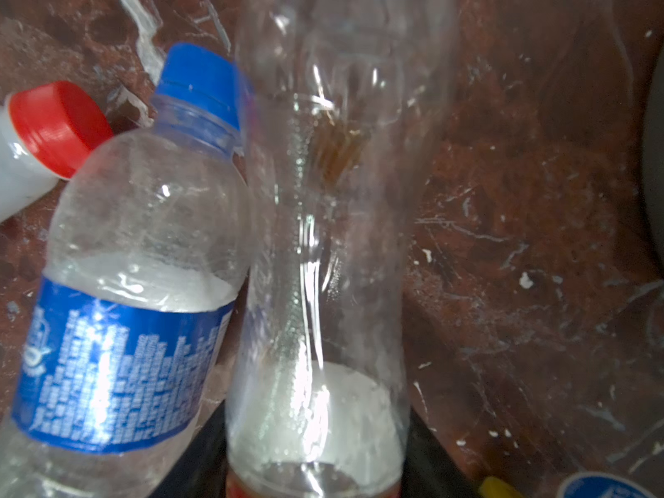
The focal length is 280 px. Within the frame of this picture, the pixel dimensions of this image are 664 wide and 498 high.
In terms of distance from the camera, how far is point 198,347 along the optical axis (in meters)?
0.084

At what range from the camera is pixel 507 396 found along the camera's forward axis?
130mm

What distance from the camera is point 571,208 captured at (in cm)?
12.5

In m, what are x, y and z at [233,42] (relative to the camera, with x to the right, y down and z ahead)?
(-0.042, -0.081, 0.116)

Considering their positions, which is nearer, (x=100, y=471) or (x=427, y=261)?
(x=100, y=471)

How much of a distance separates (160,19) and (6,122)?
2.72 inches

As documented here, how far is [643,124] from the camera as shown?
12.3cm

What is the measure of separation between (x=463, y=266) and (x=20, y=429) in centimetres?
15.7

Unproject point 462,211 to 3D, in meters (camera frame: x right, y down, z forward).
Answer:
(0.054, -0.015, 0.124)

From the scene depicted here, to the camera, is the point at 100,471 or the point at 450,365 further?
the point at 450,365

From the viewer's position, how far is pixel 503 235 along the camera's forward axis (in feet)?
0.410

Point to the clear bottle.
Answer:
(323, 241)

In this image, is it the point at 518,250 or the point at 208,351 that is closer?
the point at 208,351

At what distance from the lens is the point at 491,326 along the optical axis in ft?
0.419

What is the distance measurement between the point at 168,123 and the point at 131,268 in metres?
0.044

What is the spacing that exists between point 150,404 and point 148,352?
0.016 metres

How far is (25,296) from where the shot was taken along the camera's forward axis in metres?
0.121

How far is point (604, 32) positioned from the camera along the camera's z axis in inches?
4.74
